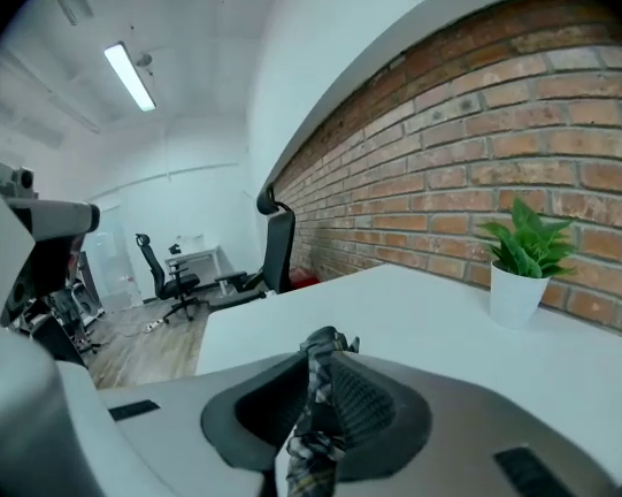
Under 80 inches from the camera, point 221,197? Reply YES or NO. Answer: NO.
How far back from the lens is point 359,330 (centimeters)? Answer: 28.9 centimeters.
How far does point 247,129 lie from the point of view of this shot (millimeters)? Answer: 2618 millimeters.
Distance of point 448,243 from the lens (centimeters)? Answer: 39.2 centimeters.
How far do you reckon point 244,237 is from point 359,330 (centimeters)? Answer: 304.7 centimeters.
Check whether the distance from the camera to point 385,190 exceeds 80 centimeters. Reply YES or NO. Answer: NO.
